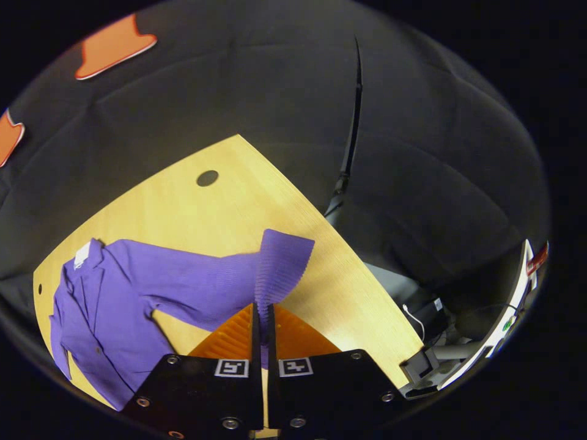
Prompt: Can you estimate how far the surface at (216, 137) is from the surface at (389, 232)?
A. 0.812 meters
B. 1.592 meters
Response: A. 0.812 meters

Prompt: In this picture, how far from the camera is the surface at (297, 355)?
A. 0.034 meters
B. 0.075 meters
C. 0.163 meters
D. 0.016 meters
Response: B. 0.075 meters

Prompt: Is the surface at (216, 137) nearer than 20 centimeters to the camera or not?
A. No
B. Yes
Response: A. No

